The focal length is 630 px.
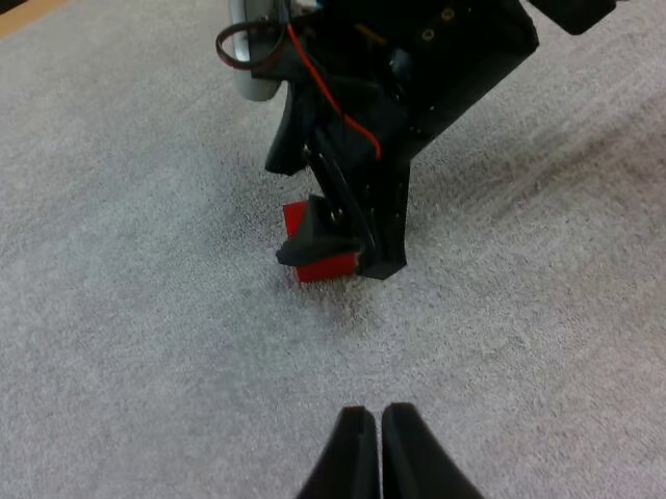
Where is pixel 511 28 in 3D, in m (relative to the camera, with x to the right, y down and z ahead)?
(0.068, -0.095, 0.262)

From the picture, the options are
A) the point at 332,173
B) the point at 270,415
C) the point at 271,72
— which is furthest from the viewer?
the point at 270,415

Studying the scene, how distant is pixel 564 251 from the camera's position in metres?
0.416

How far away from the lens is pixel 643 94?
18.96 inches

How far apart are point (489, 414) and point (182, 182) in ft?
0.894

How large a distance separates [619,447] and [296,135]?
249 mm

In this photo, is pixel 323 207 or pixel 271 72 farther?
pixel 323 207

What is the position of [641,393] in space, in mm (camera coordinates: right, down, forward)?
(168, 76, 364)

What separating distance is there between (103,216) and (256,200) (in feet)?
0.365

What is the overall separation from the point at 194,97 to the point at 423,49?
11.51 inches

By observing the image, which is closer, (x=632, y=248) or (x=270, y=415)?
(x=270, y=415)

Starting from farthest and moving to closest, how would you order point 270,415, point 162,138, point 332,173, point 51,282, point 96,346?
point 162,138
point 51,282
point 96,346
point 270,415
point 332,173

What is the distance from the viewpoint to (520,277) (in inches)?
16.08

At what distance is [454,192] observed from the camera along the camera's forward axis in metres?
0.448

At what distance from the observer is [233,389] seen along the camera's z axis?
1.262ft

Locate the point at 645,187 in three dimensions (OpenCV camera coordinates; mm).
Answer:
(205, -50, 437)

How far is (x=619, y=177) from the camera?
443 mm

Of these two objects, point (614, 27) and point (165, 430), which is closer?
point (165, 430)

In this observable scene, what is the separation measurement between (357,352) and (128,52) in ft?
1.140

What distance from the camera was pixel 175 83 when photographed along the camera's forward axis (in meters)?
0.528

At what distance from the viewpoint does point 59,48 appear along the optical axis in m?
0.563

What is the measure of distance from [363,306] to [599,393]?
0.148 metres

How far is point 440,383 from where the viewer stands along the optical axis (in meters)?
0.376
